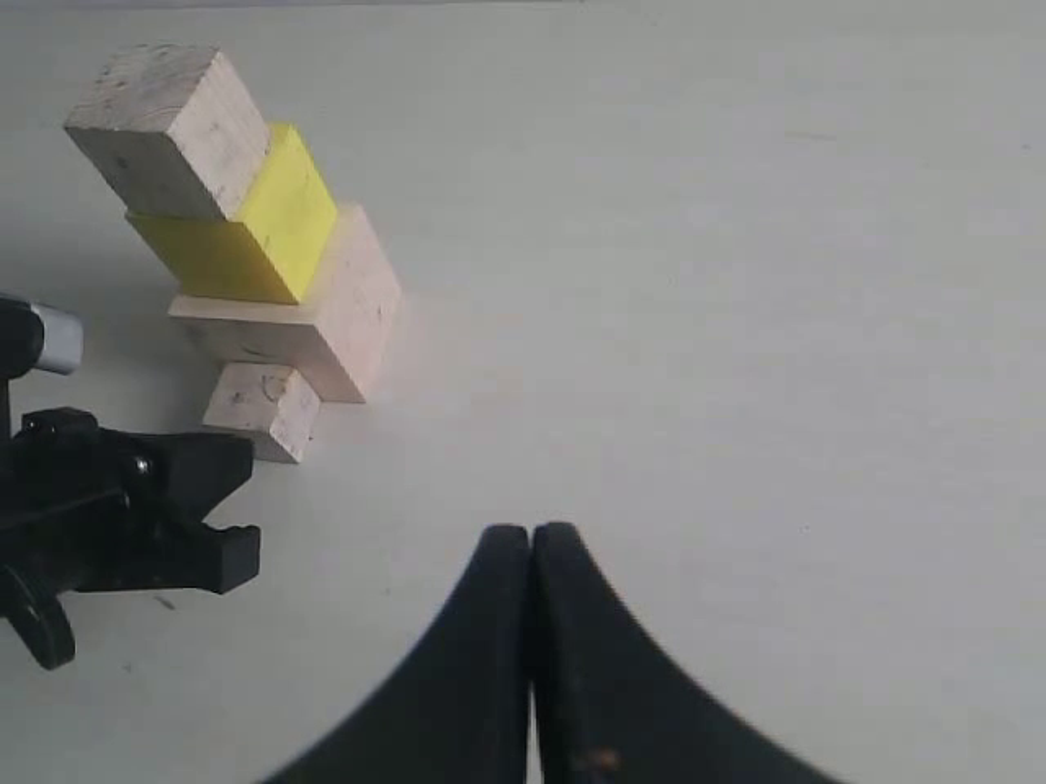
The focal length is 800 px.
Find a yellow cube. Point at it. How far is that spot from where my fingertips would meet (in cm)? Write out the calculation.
Where the fingertips would meet: at (530, 586), depth ≈ 12.0 cm
Yellow cube: at (255, 257), depth ≈ 36.0 cm
Ahead = object depth - fingertip depth = 36.0 - 12.0 = 24.0 cm
Right of the fingertips ≈ -11.9 cm
Down from the fingertips ≈ -8.0 cm
Distance = √(ahead² + right² + down²) = √(24.0² + (-11.9)² + (-8.0)²) = 28.0 cm
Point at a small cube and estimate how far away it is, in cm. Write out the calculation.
Location: (267, 404)
Edges: (215, 391), (310, 426)
Apparent span = √((310 - 215)² + (426 - 391)²) = 101 px
Actual span ≈ 5.2 cm
Depth = focal length · actual span / apparent span = 800 · 5.2 / 101 = 41.2 cm
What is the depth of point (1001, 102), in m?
0.484
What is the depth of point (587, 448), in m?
0.410
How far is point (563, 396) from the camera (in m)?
0.429
